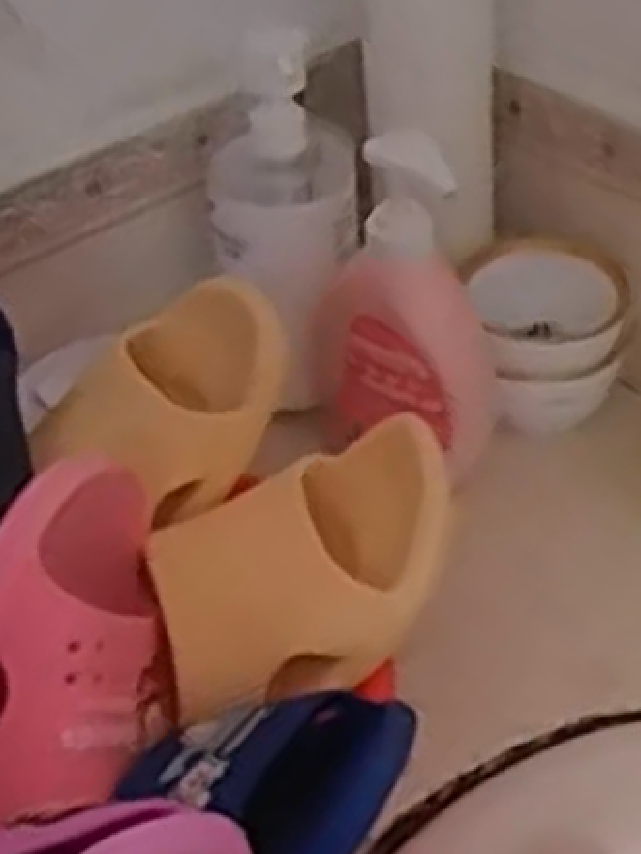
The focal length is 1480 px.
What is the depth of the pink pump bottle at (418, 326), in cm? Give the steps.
Opposite edges: (397, 129), (459, 481)
Physical span ≈ 19.1 cm
Apparent span = √((459 - 397)² + (481 - 129)²) = 357 px
Distance from the camera = focal length × physical span / apparent span = 1480 × 19.1 / 357 = 79.2 cm
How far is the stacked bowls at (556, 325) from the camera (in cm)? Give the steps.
Opposite edges: (547, 238), (547, 435)
Physical span ≈ 11.5 cm
Apparent span = 435 - 238 = 197 px
Distance from the camera = focal length × physical span / apparent span = 1480 × 11.5 / 197 = 86.4 cm
